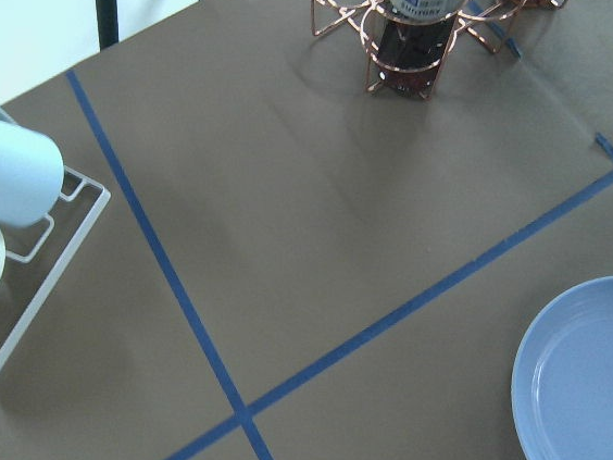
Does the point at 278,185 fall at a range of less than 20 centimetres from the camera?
No.
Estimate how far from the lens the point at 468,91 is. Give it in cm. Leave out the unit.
53.7
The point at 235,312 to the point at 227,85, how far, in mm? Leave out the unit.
263
